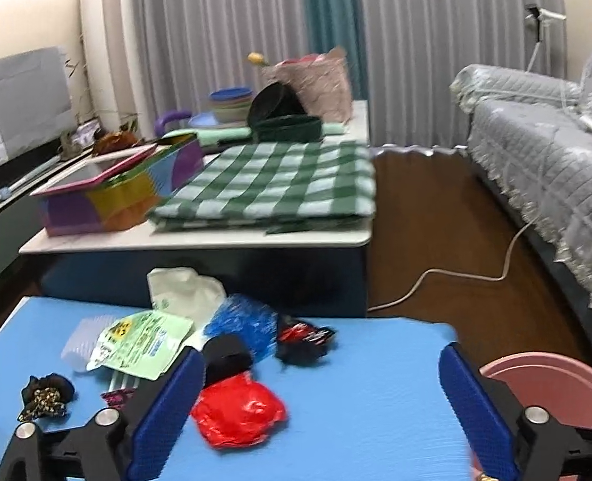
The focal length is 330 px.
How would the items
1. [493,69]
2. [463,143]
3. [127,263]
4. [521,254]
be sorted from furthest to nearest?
[463,143], [493,69], [521,254], [127,263]

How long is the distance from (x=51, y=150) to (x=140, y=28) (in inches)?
42.89

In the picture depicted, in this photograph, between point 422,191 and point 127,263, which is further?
point 422,191

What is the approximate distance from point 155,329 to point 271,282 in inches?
5.71

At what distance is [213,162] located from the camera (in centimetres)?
51.7

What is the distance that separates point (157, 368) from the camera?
29.3cm

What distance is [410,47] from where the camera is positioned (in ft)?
5.530

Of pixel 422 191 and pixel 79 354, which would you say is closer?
pixel 79 354

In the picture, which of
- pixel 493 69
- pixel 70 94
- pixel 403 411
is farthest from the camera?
pixel 70 94

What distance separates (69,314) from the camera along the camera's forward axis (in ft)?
1.387

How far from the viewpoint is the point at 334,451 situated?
22.3 cm

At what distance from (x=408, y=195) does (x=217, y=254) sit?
1.199m

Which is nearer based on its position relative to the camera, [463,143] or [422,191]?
[422,191]

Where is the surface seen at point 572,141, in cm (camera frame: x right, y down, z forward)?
(74.1, -29.1, 62.1)

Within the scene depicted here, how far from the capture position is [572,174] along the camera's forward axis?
1.858ft

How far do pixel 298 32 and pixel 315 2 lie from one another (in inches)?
8.97

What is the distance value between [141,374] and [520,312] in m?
0.843

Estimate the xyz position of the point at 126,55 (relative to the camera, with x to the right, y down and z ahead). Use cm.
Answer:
(-108.2, -117.4, 161.3)

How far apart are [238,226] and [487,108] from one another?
130.9 centimetres

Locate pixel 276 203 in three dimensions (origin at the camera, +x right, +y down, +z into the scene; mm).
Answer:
(-21, -39, 345)

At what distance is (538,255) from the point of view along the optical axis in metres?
0.864

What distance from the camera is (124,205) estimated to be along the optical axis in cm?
39.3

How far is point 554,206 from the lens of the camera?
2.190ft
